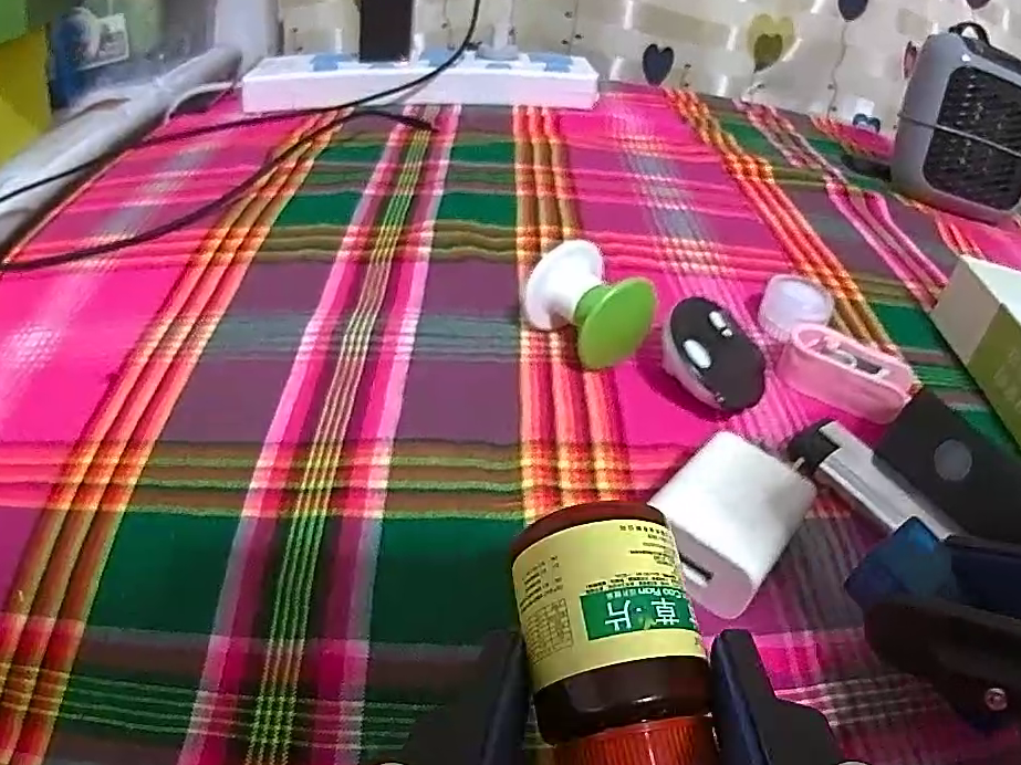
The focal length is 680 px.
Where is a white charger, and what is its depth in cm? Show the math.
Location: (735, 503)
Opposite edges: (665, 484), (779, 556)
Size in the image = sqrt((779 - 665)^2 + (556 - 484)^2) = 135 px
Actual size ≈ 3.2 cm
Distance = focal length * actual size / size in the image = 680 * 3.2 / 135 = 16.1 cm
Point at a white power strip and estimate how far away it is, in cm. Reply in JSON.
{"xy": [323, 79], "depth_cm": 37.5}
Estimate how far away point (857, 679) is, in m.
0.16
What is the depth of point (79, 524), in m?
0.14
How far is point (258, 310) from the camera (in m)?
0.22
